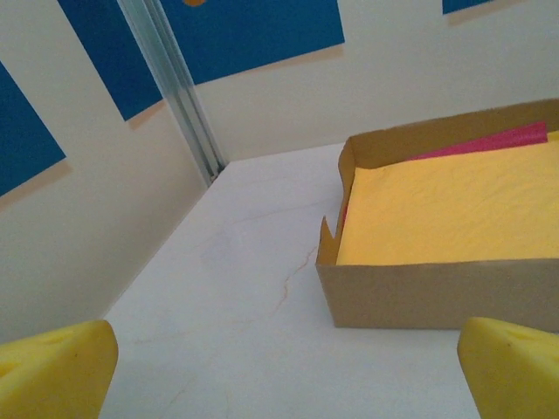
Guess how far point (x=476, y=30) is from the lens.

425 mm, roughly.

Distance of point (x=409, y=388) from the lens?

Its depth is about 191 mm.

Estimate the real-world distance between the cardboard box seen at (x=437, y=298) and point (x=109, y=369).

Roughly 172 mm in a straight line.

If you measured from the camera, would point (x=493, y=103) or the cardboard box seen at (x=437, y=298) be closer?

The nearer one is the cardboard box seen at (x=437, y=298).

